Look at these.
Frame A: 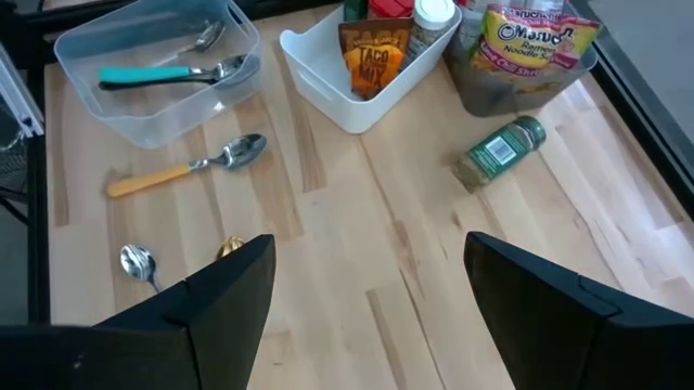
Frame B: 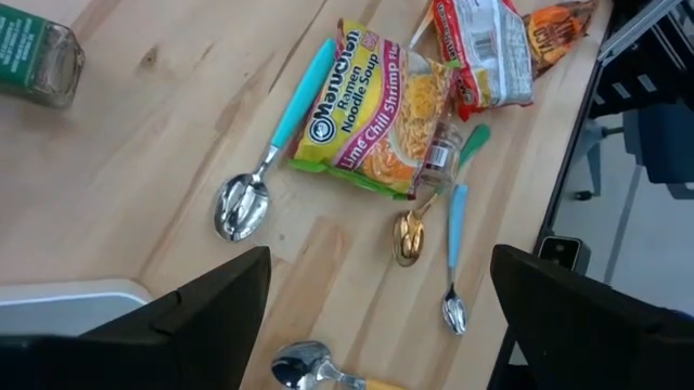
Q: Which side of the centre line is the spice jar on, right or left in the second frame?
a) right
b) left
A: b
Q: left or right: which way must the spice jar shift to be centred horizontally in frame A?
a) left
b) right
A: a
